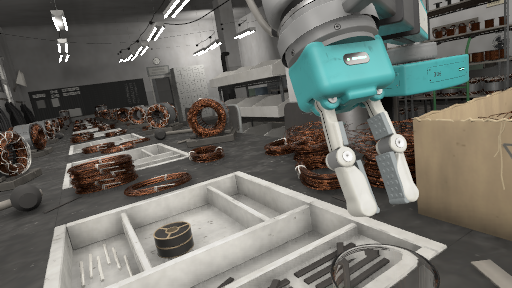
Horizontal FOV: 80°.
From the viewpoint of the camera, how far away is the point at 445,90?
12.266 ft

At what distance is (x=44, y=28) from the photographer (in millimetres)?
10196

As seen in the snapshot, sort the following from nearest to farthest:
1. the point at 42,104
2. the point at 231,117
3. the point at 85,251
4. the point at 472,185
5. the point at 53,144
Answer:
the point at 472,185
the point at 85,251
the point at 231,117
the point at 53,144
the point at 42,104

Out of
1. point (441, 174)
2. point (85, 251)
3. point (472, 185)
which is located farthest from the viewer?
point (85, 251)

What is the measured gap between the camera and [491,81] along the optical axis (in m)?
3.319

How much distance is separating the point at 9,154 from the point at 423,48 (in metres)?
1.556

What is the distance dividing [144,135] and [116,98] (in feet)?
34.458

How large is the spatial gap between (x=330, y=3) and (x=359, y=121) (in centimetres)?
95.3

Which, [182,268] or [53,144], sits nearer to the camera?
[182,268]

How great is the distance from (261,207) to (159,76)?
12.553 metres

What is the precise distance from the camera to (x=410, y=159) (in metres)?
0.563

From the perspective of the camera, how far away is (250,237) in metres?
0.520

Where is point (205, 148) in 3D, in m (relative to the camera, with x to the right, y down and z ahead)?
(-0.197, 0.018, 1.193)

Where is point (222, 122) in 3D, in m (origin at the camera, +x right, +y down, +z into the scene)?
(-0.154, -0.099, 1.404)

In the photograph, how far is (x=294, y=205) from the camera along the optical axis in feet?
2.060

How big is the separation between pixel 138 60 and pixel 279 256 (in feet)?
41.834

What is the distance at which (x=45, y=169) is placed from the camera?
143.9cm

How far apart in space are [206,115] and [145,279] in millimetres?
12786

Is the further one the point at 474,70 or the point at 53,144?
the point at 474,70

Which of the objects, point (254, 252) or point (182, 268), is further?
point (254, 252)

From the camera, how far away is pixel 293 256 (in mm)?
423

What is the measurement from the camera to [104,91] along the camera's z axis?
37.316 ft

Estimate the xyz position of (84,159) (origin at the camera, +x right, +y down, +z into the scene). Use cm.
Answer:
(-87.2, 7.9, 155.6)
